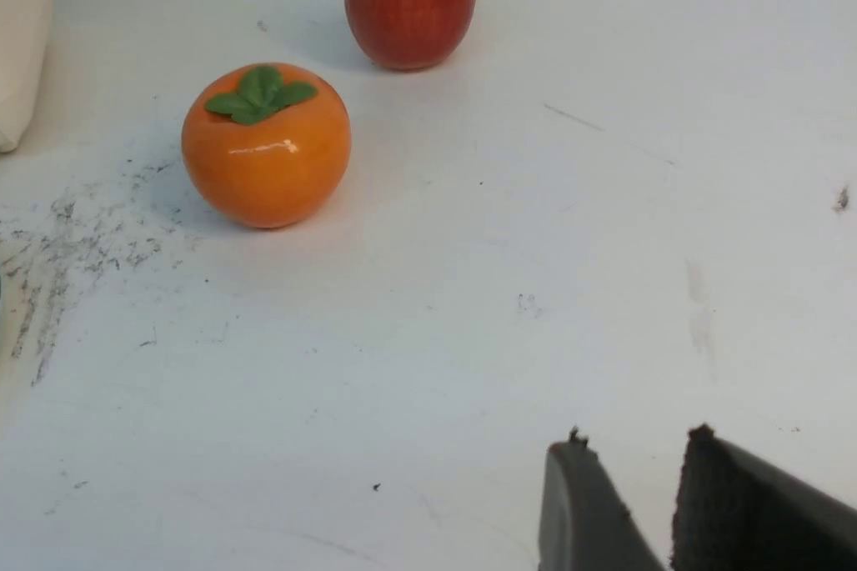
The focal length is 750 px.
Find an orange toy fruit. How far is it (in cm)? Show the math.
Location: (266, 126)
Opposite edges: (214, 206), (321, 78)
Span in pixels = sqrt((321 - 214)^2 + (206 - 78)^2) = 167 px
True span: about 8.1 cm
Distance = focal length * true span / span in pixels = 750 * 8.1 / 167 = 36.4 cm
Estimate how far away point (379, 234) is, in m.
0.368
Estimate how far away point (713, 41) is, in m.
0.465
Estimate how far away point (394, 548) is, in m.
0.245
